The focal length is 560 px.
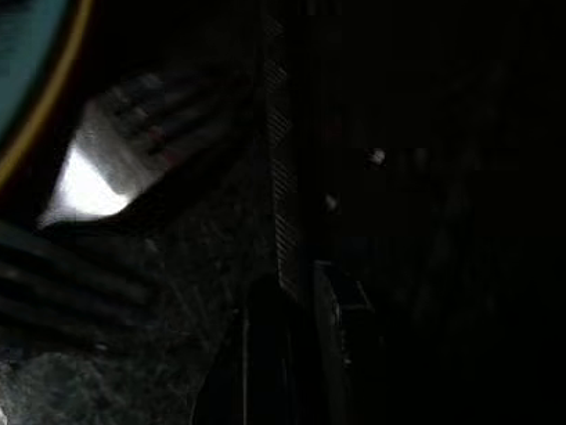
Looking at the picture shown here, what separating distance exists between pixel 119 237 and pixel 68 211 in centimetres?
1.1

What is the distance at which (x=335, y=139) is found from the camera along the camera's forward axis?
129 millimetres

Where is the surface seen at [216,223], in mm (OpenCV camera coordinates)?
(-14, 2, 116)

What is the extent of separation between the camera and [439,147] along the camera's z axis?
12.9 centimetres

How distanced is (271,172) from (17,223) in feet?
0.170

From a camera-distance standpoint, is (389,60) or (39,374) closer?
(39,374)

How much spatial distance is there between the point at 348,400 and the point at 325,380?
0.52 inches

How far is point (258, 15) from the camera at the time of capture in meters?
0.135

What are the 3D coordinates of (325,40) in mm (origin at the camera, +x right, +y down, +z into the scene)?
(10, -42, 136)

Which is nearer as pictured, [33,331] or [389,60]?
[33,331]

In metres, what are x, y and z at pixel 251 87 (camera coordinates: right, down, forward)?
(-0.007, -0.028, 0.127)

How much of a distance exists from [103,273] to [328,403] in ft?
0.179

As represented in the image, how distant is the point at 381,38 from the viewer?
141 mm

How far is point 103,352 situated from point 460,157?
87 millimetres

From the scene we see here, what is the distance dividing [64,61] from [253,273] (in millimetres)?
57

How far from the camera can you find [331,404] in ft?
0.246

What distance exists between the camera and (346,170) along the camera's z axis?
0.416 ft

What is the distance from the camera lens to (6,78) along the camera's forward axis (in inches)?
4.18

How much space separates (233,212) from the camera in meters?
0.117

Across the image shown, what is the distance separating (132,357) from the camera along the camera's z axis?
0.347 ft
